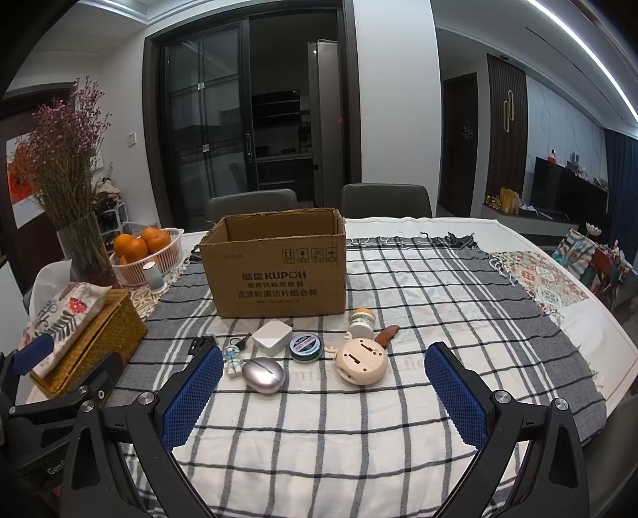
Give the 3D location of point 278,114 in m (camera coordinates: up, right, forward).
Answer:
(2.341, -0.652, 2.995)

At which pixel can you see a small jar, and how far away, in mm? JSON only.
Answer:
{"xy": [362, 321], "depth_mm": 355}

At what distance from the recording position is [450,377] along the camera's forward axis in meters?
0.080

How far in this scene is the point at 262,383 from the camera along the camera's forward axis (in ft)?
0.930

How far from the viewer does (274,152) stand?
134.24 inches

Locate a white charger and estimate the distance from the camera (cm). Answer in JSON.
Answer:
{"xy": [273, 337], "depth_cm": 35.5}

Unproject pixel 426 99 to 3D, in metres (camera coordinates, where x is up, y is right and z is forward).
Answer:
(1.184, 0.699, 1.245)

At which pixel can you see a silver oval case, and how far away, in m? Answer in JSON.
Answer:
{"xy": [264, 375], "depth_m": 0.289}

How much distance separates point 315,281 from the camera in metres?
0.379

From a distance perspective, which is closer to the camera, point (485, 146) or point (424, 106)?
point (424, 106)

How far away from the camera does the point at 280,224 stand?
1.558ft

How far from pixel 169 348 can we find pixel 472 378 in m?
0.441

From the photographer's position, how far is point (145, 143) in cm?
127.1

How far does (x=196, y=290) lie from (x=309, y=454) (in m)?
0.427

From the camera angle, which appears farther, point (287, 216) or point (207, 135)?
point (207, 135)

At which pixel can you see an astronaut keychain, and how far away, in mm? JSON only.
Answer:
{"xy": [233, 357], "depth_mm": 323}

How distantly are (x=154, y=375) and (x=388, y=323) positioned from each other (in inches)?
15.81

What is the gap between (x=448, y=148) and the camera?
2.988 m

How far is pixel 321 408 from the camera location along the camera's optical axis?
274 mm

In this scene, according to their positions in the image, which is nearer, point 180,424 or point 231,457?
point 180,424

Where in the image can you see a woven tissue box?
(88, 339)

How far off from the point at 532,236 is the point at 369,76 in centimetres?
257.3

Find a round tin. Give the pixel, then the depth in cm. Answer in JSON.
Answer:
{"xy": [306, 348], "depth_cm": 34.1}
